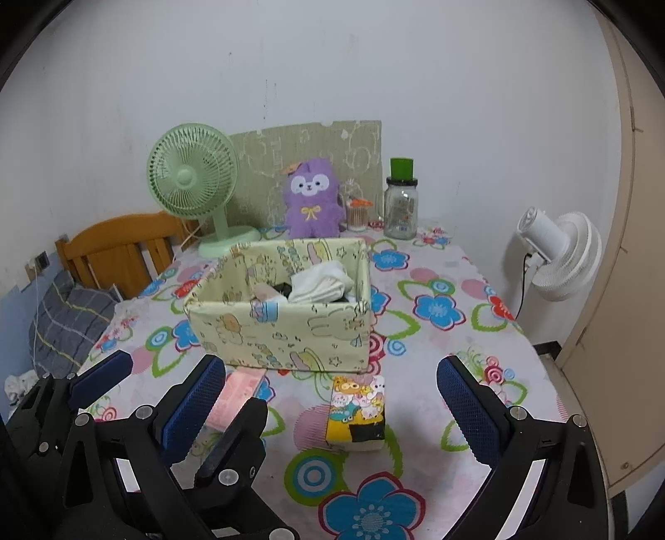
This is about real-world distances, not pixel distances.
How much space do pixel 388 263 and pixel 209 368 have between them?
0.433 m

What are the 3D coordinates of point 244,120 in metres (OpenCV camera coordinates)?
(-0.234, -0.446, 0.565)

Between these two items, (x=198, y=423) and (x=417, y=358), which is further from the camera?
(x=417, y=358)

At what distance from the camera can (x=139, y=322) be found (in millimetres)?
375

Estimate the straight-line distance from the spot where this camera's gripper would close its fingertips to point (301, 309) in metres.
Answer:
0.104

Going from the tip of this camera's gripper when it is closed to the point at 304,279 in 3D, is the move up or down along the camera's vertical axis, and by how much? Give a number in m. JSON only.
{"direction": "up", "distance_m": 0.043}

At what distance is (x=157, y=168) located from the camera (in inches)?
16.50

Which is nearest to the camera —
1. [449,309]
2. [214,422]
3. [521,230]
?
[214,422]

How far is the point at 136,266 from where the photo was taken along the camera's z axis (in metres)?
0.784

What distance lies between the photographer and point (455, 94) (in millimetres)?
489

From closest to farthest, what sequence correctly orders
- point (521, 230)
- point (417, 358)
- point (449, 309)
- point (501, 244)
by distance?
point (417, 358) → point (449, 309) → point (521, 230) → point (501, 244)

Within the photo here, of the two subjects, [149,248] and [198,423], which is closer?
[198,423]

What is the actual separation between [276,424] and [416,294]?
28.6 centimetres

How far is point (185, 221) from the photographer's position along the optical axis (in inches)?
26.52

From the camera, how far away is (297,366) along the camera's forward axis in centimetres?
27.5

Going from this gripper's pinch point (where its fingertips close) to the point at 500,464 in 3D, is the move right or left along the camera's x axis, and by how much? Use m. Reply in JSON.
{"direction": "right", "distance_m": 0.044}

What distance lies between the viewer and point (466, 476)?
15.7cm

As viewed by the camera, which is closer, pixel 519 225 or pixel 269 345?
pixel 269 345

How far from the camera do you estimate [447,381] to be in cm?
9.8

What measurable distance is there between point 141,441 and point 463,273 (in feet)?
1.645

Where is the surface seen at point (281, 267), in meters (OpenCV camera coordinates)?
(-0.073, -0.025, 0.376)

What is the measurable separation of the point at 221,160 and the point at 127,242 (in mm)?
616

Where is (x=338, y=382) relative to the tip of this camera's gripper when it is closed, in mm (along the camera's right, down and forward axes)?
(6, 62, 114)

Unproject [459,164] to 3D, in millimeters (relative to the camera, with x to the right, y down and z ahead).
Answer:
(366, -339, 601)

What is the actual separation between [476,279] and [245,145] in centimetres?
65.7

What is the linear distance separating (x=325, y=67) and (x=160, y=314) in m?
0.687

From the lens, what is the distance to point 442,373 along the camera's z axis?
104 millimetres
